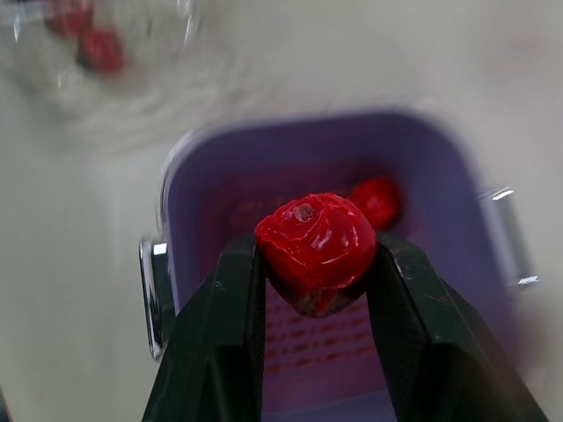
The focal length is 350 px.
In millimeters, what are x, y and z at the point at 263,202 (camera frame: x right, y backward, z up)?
(-12, -211, 6)

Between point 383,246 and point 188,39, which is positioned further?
point 188,39

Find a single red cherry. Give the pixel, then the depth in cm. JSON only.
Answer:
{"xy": [316, 251], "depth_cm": 7.5}

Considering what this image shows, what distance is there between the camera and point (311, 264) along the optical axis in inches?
2.93

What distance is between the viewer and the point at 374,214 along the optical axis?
198mm

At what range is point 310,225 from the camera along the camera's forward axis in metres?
0.080

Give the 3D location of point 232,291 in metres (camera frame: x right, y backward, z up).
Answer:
(-0.009, -0.065, -0.015)

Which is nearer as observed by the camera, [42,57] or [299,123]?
[299,123]

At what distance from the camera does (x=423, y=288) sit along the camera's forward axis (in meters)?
0.064

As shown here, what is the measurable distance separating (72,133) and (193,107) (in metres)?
0.086

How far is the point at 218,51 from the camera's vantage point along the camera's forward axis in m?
0.257

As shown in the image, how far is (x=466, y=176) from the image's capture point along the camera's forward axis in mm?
160

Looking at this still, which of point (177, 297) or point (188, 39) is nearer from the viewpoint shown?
point (177, 297)

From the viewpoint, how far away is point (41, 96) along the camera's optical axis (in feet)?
0.801

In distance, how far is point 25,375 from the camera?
0.207 metres

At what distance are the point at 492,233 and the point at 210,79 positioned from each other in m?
0.208

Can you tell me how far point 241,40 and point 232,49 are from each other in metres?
0.011
